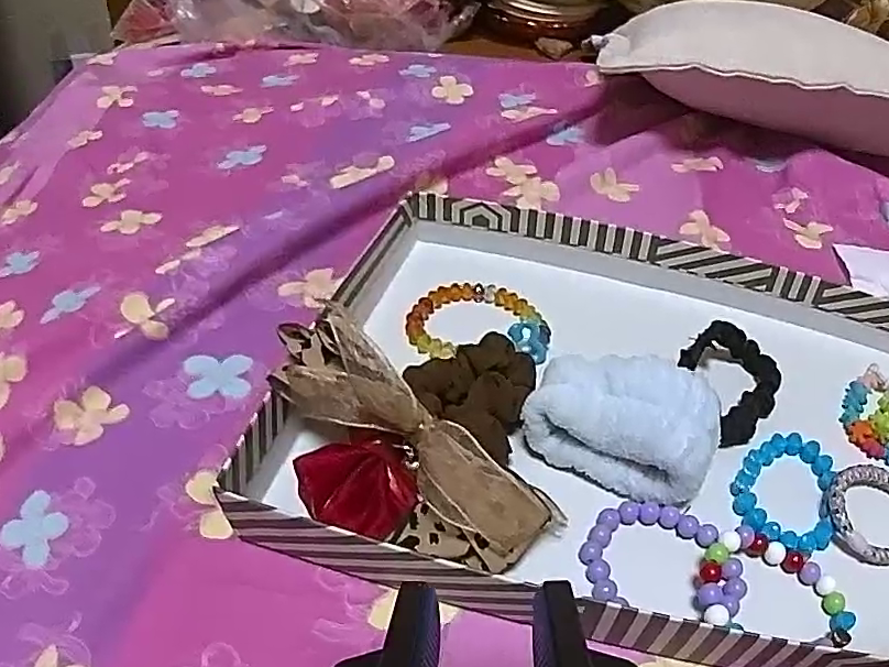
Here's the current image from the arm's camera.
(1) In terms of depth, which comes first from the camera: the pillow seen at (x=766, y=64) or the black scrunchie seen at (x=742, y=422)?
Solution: It looks like the black scrunchie is nearer.
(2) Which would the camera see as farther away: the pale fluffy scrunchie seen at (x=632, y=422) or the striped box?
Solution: That would be the pale fluffy scrunchie.
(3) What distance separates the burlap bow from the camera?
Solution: The depth is 25.5 centimetres.
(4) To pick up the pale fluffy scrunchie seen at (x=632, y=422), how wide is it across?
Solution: Around 8.0 centimetres, I'd say.
